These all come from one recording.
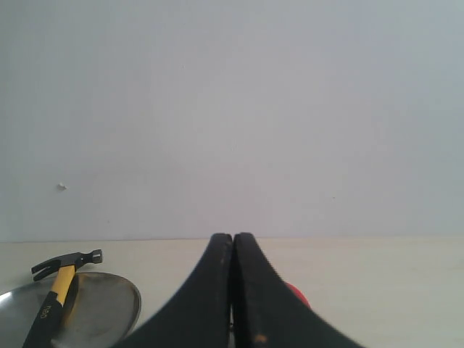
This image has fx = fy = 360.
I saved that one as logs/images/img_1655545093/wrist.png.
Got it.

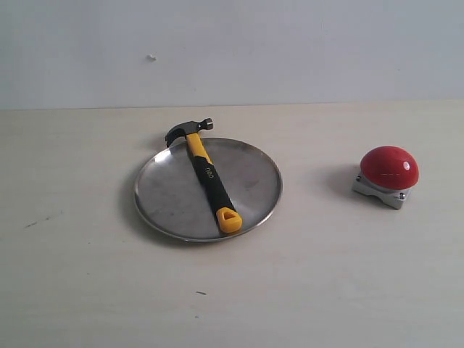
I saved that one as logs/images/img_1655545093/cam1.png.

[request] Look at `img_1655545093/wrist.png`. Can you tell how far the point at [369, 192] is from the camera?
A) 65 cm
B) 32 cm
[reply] A)
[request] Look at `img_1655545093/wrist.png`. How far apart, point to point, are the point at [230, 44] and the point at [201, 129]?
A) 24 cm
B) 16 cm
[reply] B)
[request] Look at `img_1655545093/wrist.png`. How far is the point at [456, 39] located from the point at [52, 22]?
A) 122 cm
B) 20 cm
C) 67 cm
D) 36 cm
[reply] C)
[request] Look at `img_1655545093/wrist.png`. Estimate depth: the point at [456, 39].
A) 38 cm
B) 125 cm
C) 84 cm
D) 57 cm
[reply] D)
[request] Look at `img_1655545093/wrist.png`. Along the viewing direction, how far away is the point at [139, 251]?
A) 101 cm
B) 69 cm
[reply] B)
